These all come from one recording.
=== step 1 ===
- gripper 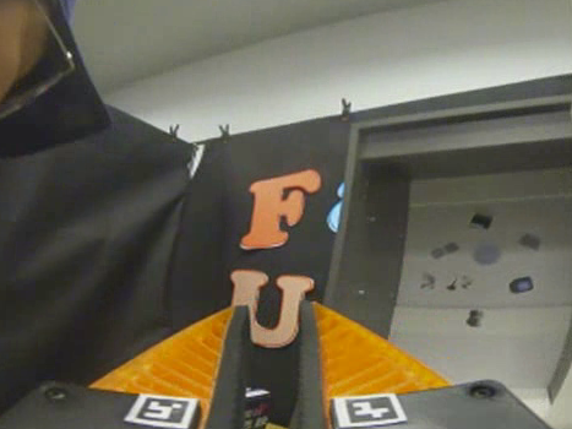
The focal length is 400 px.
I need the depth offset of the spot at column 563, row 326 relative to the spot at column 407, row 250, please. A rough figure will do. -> -29 cm
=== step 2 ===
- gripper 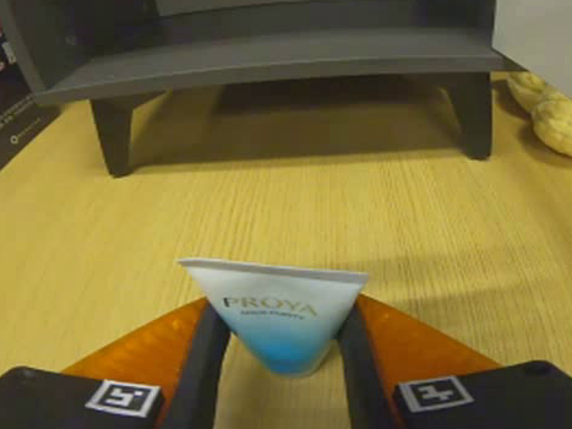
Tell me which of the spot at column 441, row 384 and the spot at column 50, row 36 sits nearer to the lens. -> the spot at column 441, row 384
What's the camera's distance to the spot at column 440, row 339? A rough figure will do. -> 10 cm
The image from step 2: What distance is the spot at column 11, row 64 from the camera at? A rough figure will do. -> 28 cm
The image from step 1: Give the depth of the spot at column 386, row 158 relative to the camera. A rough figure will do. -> 91 cm
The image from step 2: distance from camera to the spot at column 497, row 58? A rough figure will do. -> 17 cm
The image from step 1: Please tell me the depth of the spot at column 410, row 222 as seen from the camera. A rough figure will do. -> 111 cm
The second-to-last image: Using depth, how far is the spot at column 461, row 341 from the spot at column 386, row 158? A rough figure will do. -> 57 cm
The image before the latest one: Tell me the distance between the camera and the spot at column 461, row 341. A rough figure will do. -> 93 cm
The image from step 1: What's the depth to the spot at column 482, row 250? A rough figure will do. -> 98 cm
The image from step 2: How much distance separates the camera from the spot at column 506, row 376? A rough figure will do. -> 7 cm
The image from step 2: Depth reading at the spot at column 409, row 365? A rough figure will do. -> 9 cm
